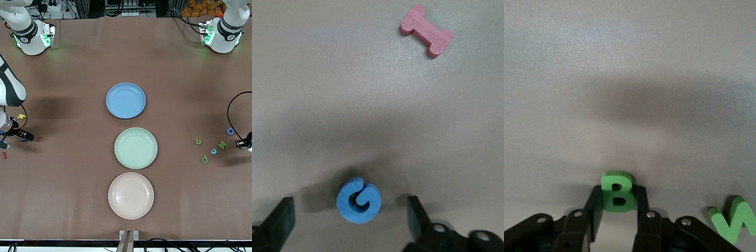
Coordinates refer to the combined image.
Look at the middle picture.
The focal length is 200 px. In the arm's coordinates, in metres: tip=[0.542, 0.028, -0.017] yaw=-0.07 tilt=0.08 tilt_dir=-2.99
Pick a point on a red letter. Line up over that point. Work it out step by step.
Red letter: at (427, 29)
Where the gripper would land: (351, 200)
Error right in the image ≈ 0.053 m
Error up in the image ≈ 0.125 m
Image right, in the arm's axes = (cos(yaw), sin(yaw)) = (cos(-0.07), sin(-0.07)) = (0.998, -0.070)
Image up, in the arm's axes = (-sin(yaw), cos(yaw)) = (0.070, 0.998)
Move = error right · image right + error up · image up = 0.053 · (0.998, -0.070) + 0.125 · (0.070, 0.998) = (0.062, 0.121) m
New position = tip + move = (0.542, 0.028) + (0.062, 0.121) = (0.604, 0.149) m
Length of the move = √(0.062² + 0.121²) = 0.136 m
Already lined up (within 0.02 m)? 0.136 ≥ 0.02, so no
